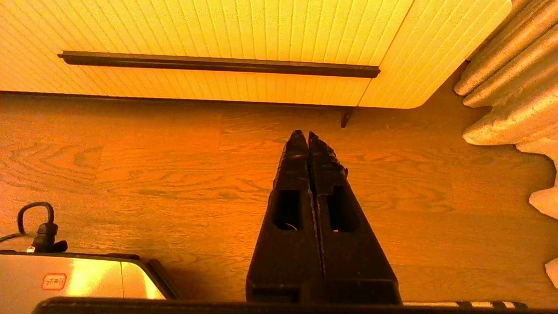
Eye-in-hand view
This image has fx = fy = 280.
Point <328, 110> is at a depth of 80.3 cm.
